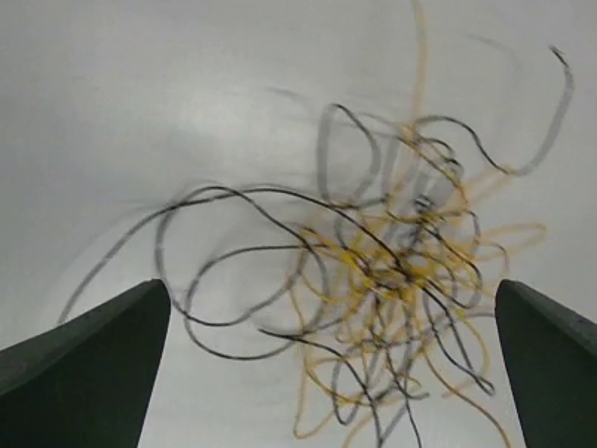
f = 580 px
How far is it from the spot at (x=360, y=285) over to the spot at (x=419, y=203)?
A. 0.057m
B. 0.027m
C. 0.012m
A
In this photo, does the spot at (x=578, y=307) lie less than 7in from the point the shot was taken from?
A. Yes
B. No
B
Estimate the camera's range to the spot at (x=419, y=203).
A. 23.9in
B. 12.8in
B
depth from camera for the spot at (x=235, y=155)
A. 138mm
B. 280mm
B
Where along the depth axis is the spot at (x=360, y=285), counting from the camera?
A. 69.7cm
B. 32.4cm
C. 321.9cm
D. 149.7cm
B
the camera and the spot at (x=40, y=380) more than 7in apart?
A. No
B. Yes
A
